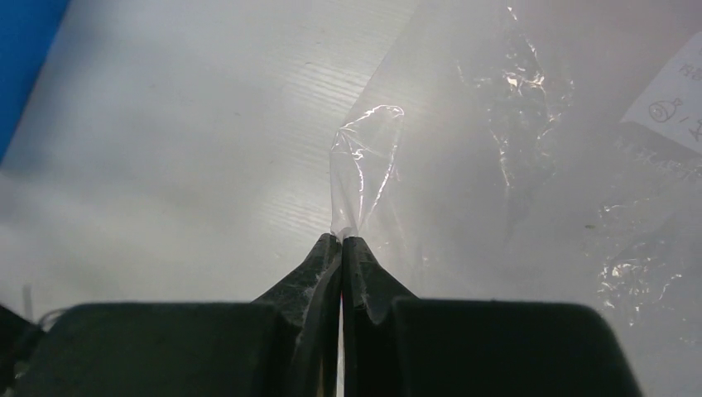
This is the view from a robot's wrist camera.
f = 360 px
Check which of pixel [40, 91] and the white label at [672, 99] is farther from the camera. pixel [40, 91]
Pixel [300, 173] is how far from the zip-top bag at [497, 132]? 14.9 cm
Which one is closer up, the zip-top bag at [497, 132] or pixel [161, 284]? the zip-top bag at [497, 132]
Verify: pixel [443, 189] has smaller depth from the camera than pixel [191, 108]. yes
Is the distance from the camera to pixel [110, 46] greater than the distance to pixel [539, 23]? yes
